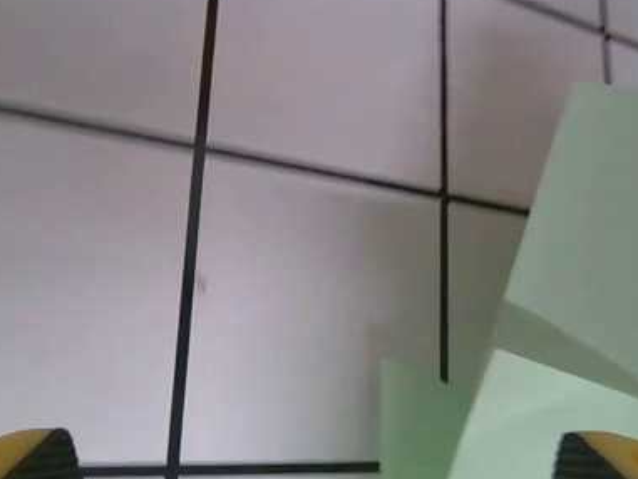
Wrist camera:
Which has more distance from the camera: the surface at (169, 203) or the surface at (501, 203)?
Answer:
The surface at (501, 203).
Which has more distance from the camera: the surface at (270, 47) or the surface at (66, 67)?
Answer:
The surface at (270, 47).
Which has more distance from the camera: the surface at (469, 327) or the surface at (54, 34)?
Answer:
The surface at (469, 327).
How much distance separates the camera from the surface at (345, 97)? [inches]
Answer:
9.7in.
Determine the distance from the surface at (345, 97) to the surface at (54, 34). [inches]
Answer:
4.1in.
